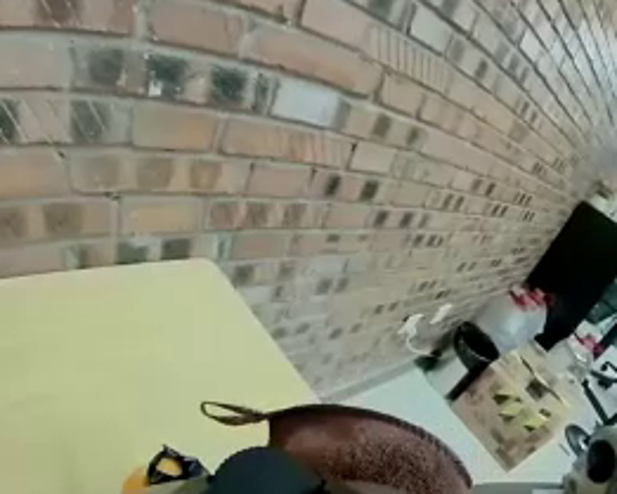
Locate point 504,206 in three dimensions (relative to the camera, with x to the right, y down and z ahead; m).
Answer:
(0.682, -0.154, 1.204)

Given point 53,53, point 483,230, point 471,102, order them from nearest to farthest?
point 53,53 → point 471,102 → point 483,230

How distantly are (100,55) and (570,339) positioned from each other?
7.981 feet

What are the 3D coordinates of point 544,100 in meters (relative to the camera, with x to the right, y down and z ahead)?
(0.688, -0.443, 0.955)

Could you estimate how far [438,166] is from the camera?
32.09 inches

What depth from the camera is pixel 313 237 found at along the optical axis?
2.282 ft

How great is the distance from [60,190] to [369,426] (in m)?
0.422

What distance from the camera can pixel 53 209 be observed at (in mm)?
370

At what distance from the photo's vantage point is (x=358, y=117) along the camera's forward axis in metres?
0.591

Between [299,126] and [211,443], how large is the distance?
441 mm

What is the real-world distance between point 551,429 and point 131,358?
158.5 centimetres

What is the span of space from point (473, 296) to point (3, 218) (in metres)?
1.712

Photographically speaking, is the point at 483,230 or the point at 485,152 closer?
the point at 485,152

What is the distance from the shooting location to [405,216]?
0.848 metres

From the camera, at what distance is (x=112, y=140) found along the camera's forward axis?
0.378 meters

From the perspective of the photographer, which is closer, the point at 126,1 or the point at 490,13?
the point at 126,1

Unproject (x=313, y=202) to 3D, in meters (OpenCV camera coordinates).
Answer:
(0.009, -0.080, 0.639)

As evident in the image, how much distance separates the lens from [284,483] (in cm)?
9.0

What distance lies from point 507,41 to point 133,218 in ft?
2.687

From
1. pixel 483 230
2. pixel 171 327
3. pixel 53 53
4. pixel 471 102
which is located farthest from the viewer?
pixel 483 230

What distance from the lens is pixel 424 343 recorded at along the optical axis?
1540 mm

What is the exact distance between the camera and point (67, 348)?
1.032ft
